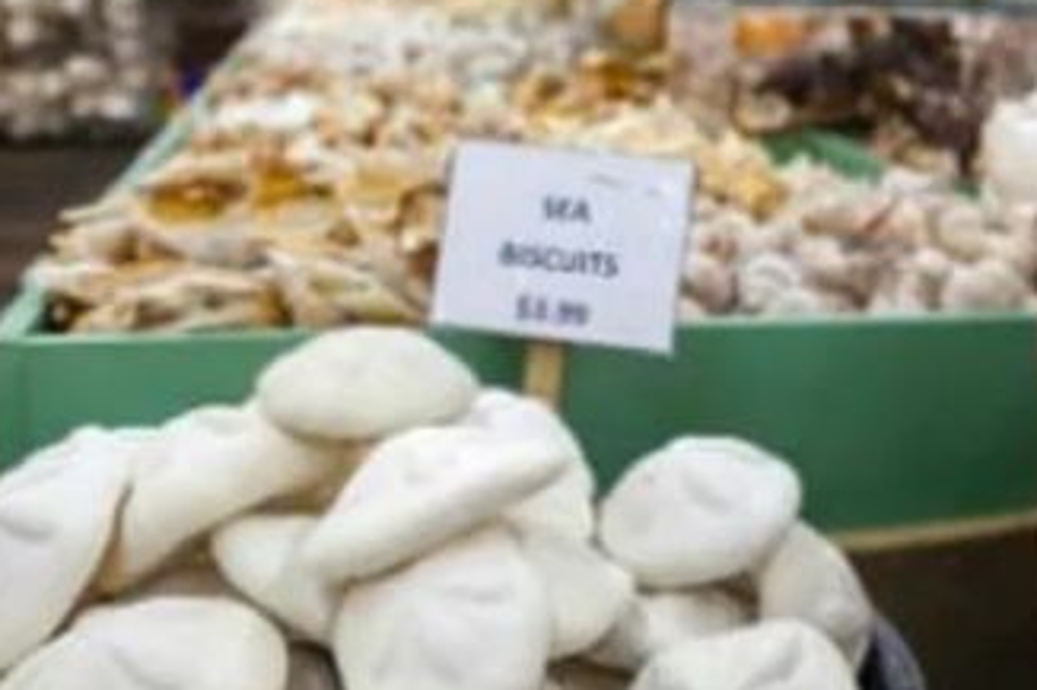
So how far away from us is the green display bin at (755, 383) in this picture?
Roughly 158.0 cm
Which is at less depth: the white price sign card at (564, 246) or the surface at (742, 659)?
The surface at (742, 659)
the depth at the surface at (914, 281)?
Roughly 166.0 cm
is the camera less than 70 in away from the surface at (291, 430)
Yes
